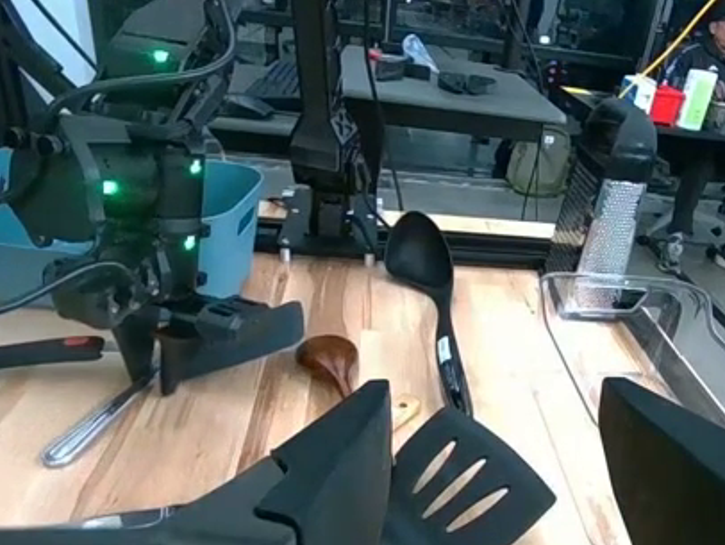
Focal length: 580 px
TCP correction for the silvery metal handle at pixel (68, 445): Left 29.7 cm, down 19.5 cm.
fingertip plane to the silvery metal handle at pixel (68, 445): 26.6 cm.
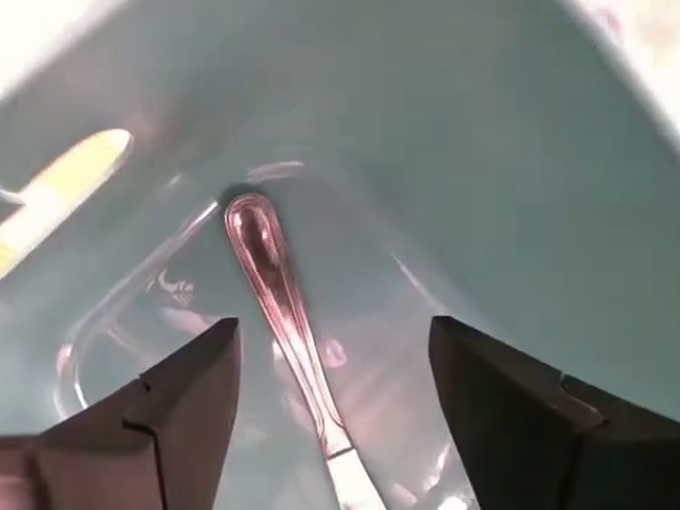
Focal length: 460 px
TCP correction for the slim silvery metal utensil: Left 2.8 cm, up 0.9 cm.
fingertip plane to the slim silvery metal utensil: 7.0 cm.
